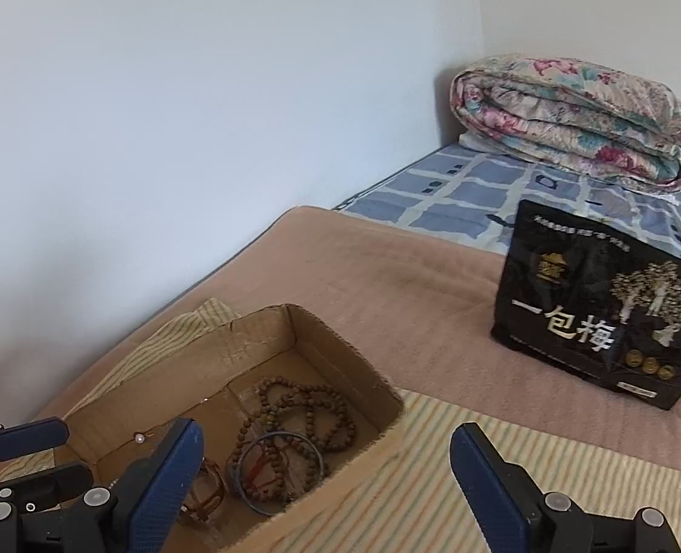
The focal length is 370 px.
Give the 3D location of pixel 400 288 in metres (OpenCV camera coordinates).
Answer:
(0.075, 0.014, 0.463)

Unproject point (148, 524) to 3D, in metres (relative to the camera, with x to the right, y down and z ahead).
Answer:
(-0.045, 0.056, 0.064)

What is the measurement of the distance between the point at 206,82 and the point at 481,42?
125.0cm

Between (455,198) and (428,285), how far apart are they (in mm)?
343

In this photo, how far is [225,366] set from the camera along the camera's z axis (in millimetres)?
335

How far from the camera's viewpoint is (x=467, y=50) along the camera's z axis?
1088 millimetres

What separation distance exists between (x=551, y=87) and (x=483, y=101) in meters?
0.207

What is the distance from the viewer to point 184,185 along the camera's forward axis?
468mm

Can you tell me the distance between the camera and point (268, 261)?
21.27 inches

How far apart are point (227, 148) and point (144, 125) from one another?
0.138 m

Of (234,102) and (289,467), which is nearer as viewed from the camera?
(289,467)

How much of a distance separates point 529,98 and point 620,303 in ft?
2.655

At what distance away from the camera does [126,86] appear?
0.354 metres

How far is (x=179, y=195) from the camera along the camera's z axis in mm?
465

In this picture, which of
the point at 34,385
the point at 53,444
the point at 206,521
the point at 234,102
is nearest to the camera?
the point at 53,444

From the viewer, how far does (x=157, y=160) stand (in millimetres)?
422

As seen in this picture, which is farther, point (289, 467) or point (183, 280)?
point (183, 280)

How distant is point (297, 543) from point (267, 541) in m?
0.026

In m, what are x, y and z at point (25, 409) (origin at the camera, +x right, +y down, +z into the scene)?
(-0.404, 0.157, 0.327)

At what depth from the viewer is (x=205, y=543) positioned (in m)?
0.210

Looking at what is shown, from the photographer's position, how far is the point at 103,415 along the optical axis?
265mm

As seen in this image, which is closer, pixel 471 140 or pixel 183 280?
pixel 183 280

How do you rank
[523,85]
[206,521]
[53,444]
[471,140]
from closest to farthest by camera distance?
[53,444] < [206,521] < [523,85] < [471,140]
